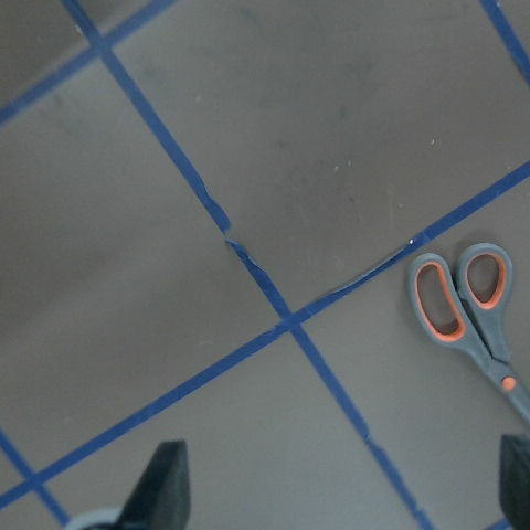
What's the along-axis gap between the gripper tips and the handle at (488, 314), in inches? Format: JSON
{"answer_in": 8.8}

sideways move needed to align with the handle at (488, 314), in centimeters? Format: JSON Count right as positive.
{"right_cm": 12.4}

